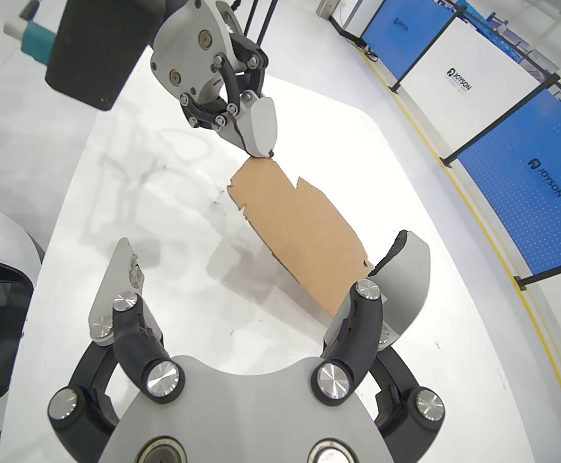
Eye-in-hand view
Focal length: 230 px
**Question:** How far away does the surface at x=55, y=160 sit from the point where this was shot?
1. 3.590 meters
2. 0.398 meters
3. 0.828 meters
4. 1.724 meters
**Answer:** 3. 0.828 meters

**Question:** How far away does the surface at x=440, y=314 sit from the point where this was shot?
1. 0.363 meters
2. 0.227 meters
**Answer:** 1. 0.363 meters

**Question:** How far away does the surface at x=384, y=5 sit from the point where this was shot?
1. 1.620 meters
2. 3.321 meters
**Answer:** 2. 3.321 meters

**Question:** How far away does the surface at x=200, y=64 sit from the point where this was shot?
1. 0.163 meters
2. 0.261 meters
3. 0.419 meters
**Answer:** 1. 0.163 meters

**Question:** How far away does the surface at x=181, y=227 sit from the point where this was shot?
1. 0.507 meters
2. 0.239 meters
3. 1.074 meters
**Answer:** 2. 0.239 meters

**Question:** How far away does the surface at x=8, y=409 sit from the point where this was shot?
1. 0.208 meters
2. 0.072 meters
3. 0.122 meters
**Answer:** 3. 0.122 meters

